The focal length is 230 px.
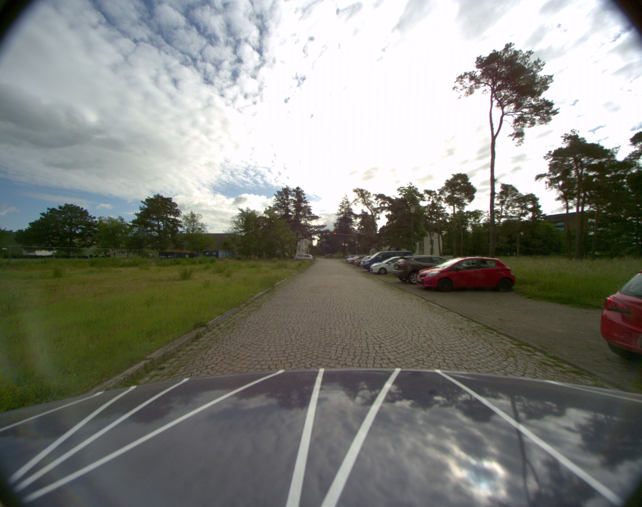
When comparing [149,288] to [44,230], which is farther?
[44,230]

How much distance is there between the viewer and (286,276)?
15.2 m

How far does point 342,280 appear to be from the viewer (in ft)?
46.2

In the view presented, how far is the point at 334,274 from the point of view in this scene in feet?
60.9

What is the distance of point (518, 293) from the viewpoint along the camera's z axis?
367 inches

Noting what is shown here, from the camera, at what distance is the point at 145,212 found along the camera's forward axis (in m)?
64.3

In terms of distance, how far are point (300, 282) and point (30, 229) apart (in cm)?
9912

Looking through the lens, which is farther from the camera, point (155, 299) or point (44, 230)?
point (44, 230)

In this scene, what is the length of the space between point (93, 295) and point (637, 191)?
60062 mm

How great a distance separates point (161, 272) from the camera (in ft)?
59.0

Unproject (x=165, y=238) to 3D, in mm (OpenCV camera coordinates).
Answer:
(-42474, -4780, 60992)

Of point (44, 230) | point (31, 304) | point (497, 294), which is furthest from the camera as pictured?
point (44, 230)

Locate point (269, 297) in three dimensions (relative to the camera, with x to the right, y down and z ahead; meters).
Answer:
(-2.14, 1.65, 9.09)

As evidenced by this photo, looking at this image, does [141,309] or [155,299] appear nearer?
[141,309]

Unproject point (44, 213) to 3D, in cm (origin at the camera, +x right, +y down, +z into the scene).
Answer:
(-8184, -1242, 6642)

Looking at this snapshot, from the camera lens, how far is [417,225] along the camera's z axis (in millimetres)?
52742

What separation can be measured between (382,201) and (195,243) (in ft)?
186

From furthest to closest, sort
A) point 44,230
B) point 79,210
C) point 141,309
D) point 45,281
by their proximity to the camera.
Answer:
point 79,210 > point 44,230 > point 45,281 > point 141,309

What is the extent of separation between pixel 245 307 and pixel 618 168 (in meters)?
53.2

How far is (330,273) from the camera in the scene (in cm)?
1860

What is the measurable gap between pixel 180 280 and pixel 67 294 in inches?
178

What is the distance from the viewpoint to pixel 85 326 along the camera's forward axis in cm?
449

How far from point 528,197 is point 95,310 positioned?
267 ft
